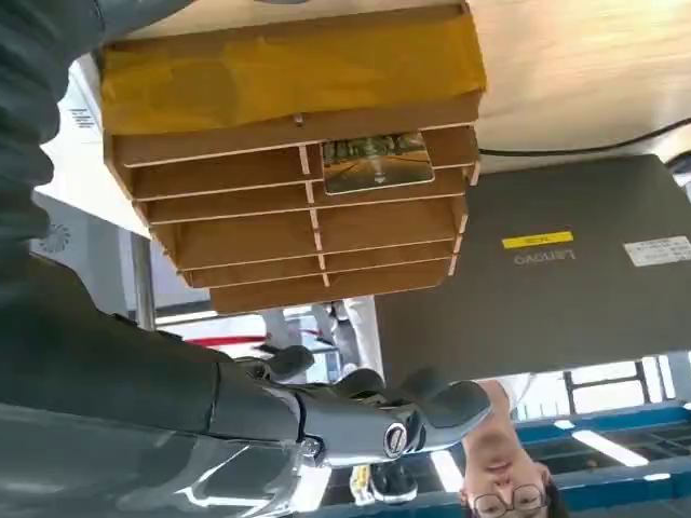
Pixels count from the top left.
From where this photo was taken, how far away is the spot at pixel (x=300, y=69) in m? From the lens, the spot at pixel (x=300, y=69) is about 0.251 m away.
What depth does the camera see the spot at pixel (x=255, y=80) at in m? From where the picture was taken, the spot at pixel (x=255, y=80) is about 0.251 m away.
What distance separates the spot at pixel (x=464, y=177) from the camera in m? Along the camera's viewing axis, the spot at pixel (x=464, y=177) is 0.302 m out.
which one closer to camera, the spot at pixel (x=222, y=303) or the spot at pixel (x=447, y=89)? In the comparison between the spot at pixel (x=222, y=303) and the spot at pixel (x=447, y=89), the closer to the camera is the spot at pixel (x=447, y=89).
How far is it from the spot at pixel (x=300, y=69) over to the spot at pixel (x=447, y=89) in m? The spot at pixel (x=300, y=69) and the spot at pixel (x=447, y=89) sit about 0.079 m from each other.
